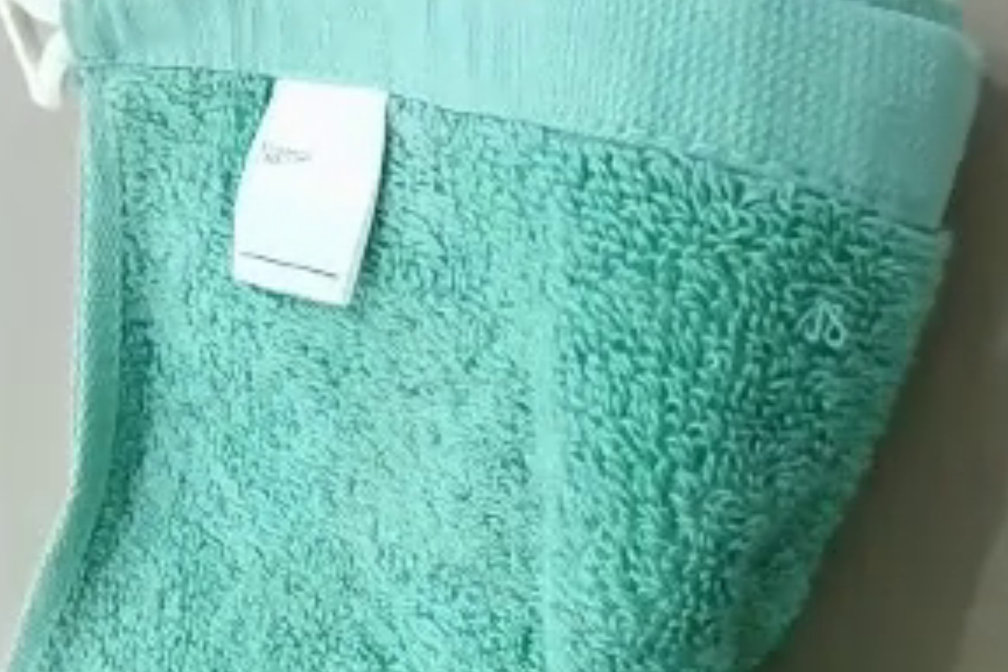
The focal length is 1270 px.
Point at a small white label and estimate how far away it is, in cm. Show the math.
Location: (316, 197)
Edges: (286, 291), (330, 86)
Size in pixels = sqrt((330 - 286)^2 + (291 - 86)^2) = 210 px
Real size: about 2.9 cm
Depth = focal length * real size / size in pixels = 1270 * 2.9 / 210 = 17.5 cm
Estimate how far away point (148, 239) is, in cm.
20.1
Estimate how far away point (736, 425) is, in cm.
12.0
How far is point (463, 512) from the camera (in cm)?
16.1
